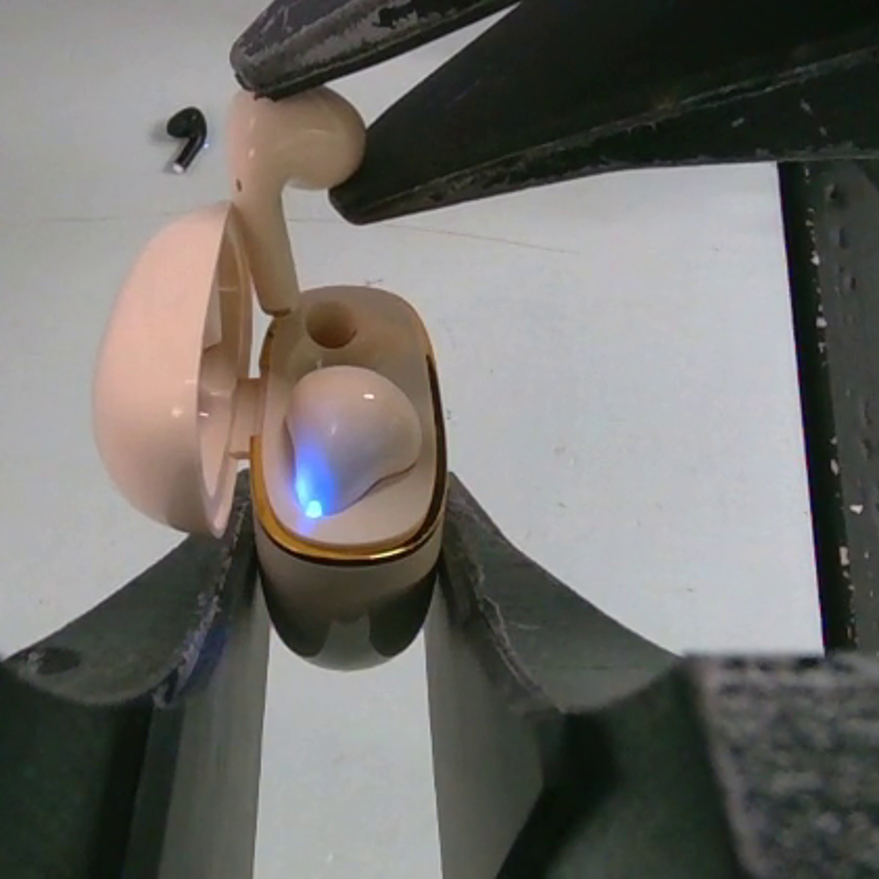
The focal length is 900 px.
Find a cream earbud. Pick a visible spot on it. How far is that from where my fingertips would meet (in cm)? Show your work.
Where the fingertips would meet: at (355, 494), depth ≈ 14.9 cm
Cream earbud: at (349, 414), depth ≈ 9.9 cm
Ahead = object depth − fingertip depth = 9.9 − 14.9 = -5.0 cm
Right of the fingertips ≈ 0.0 cm
Down from the fingertips ≈ -1.5 cm
Total distance = √(ahead² + right² + down²) = √((-5.0)² + 0.0² + (-1.5)²) = 5.2 cm
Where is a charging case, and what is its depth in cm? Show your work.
Position in the image: (191, 414)
Edges: (104, 341), (441, 526)
Apparent size = √((441 − 104)² + (526 − 341)²) = 384 px
True size ≈ 4.1 cm
Distance = focal length × true size / apparent size = 900 × 4.1 / 384 = 9.6 cm
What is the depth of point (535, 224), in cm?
40.8
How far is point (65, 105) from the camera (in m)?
0.429
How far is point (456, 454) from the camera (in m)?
0.359
